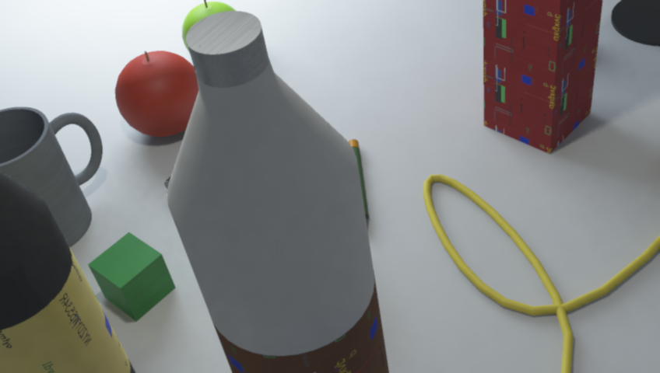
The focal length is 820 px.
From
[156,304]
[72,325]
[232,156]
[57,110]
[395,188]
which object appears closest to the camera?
[232,156]

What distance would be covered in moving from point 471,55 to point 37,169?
42.1cm

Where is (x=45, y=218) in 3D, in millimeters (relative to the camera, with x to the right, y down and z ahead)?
(-152, 17, 440)

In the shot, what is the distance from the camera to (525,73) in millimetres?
658

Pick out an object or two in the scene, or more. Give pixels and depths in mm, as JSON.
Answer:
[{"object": "cube", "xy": [132, 276], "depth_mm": 604}, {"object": "mug", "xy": [49, 164], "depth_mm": 645}, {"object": "bottle", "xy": [272, 215], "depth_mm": 339}]

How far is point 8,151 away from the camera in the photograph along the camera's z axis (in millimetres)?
692

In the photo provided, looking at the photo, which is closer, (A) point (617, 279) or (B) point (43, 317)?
(B) point (43, 317)

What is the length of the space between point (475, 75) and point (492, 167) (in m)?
0.130

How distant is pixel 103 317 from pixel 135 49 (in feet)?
1.514

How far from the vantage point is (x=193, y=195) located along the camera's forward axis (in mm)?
348

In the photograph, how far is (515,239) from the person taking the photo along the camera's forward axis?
62.5cm

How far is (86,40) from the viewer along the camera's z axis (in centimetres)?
92.8

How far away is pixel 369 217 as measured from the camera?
0.671 meters

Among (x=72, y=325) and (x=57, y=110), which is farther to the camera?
(x=57, y=110)

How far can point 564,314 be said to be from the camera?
0.570m

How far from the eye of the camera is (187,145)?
349 mm

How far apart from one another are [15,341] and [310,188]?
210 mm

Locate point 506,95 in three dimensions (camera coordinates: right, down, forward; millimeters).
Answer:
(148, -76, 689)
